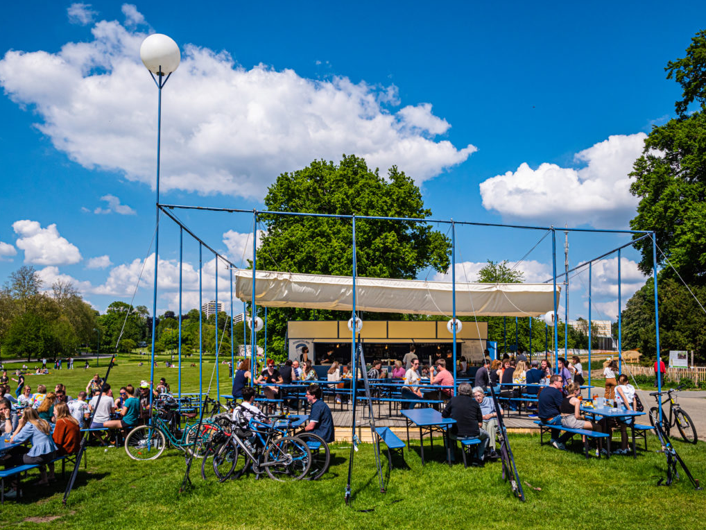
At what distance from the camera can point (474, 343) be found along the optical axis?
20273 mm

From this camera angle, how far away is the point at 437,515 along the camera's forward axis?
19.2ft

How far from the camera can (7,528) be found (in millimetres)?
5448

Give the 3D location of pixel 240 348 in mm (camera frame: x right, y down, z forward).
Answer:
(-11508, 8524, 50953)

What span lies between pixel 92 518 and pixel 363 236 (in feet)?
64.0

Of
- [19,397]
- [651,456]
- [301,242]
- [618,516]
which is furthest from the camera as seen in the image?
[301,242]

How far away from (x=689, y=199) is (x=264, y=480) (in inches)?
1042

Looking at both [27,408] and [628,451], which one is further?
[628,451]

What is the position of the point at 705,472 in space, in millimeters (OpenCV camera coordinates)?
(5200, 3062, 7371)

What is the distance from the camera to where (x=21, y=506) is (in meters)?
6.25

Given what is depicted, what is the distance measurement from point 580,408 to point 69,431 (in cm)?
859

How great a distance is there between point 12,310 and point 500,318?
50.1m

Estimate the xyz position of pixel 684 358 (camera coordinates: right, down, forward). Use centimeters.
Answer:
(1676, 475, 2531)

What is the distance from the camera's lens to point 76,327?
60.2 m

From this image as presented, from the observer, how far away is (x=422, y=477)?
24.1 ft

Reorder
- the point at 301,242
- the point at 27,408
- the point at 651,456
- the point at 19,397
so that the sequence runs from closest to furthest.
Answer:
the point at 27,408 < the point at 651,456 < the point at 19,397 < the point at 301,242

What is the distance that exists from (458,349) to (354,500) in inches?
572

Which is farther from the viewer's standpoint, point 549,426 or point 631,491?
point 549,426

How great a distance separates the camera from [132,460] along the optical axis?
8542 millimetres

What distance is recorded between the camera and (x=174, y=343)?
71.9 meters

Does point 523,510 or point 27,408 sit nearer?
point 523,510

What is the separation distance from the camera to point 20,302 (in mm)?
54978

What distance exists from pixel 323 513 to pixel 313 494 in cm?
64
